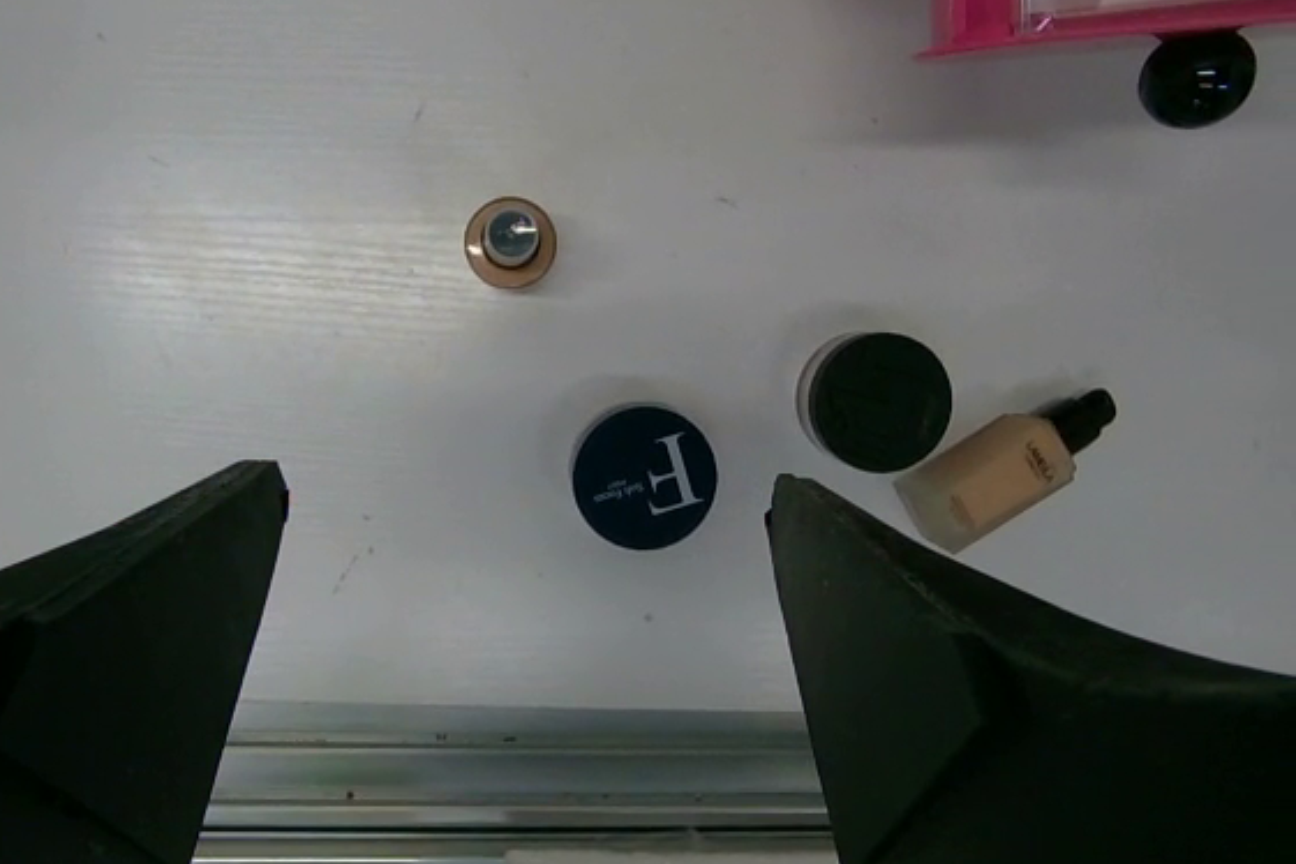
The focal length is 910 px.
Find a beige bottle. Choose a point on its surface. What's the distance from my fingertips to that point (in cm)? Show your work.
Where the fingertips would meet: at (519, 489), depth ≈ 14.9 cm
Beige bottle: at (1015, 460), depth ≈ 39.5 cm
Ahead = object depth − fingertip depth = 39.5 − 14.9 = 24.6 cm
Right of the fingertips ≈ 20.7 cm
Down from the fingertips ≈ 1.6 cm
Total distance = √(ahead² + right² + down²) = √(24.6² + 20.7² + 1.6²) = 32.2 cm
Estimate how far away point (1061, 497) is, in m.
0.428
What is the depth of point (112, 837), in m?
0.095
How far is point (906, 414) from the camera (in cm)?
39.5
